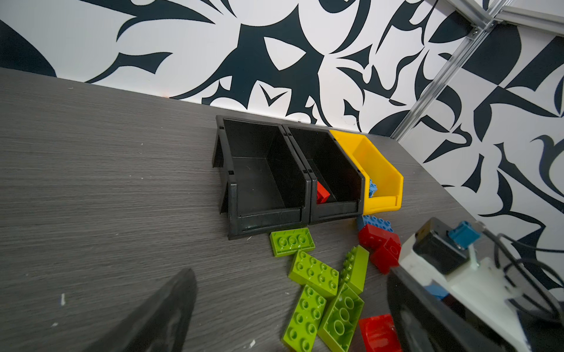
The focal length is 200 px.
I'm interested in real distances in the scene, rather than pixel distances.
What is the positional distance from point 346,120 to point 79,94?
0.70 metres

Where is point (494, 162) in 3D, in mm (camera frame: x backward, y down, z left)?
(-597, -17, -627)

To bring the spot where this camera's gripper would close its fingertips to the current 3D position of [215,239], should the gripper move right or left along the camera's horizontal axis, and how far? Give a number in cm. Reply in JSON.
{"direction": "left", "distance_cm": 9.8}

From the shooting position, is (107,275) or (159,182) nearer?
(107,275)

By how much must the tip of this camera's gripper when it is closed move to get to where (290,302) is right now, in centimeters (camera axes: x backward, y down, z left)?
(-15.4, 10.7, -0.4)

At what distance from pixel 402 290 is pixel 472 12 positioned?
827mm

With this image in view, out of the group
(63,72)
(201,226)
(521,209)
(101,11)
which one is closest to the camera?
(201,226)

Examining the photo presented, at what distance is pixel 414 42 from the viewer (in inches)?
23.70

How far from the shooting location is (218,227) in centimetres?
28.1

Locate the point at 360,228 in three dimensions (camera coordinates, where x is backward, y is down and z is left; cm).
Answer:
(-36.7, 10.5, -13.5)

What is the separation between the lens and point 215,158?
0.34 metres

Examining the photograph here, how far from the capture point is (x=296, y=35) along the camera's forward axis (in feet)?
1.62

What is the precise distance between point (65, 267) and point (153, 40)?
41.6 centimetres

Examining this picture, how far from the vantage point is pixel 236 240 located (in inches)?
10.89

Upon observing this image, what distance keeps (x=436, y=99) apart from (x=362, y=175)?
1.983ft

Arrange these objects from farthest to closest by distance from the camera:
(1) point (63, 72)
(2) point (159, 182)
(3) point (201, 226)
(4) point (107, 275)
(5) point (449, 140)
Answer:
(5) point (449, 140) → (1) point (63, 72) → (2) point (159, 182) → (3) point (201, 226) → (4) point (107, 275)

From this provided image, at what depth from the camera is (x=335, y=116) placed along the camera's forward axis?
697 mm

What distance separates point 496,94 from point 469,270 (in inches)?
28.35

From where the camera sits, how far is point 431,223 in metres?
0.17

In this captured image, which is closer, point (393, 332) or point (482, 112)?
point (393, 332)

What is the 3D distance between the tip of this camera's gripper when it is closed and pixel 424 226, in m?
0.15

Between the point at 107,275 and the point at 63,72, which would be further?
the point at 63,72

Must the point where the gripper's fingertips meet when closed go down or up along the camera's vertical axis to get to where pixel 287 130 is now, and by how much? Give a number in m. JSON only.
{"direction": "up", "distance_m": 0.120}

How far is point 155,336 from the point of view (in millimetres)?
72

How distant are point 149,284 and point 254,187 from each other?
0.621 feet

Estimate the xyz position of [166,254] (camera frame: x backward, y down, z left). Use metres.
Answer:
(-0.234, 0.096, 0.144)

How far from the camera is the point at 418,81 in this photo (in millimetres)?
701
